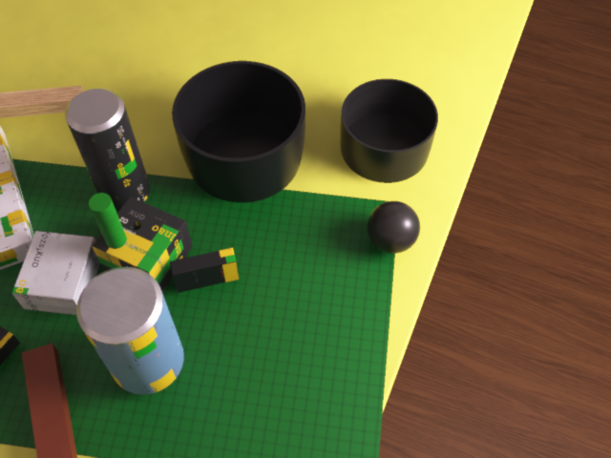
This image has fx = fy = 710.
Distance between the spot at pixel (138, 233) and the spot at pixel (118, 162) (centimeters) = 6.9
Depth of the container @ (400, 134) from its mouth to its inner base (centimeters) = 5.2
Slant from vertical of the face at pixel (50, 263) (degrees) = 90
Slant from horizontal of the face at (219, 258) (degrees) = 1
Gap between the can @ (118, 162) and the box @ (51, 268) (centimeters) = 5.0
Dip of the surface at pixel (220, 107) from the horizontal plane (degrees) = 84
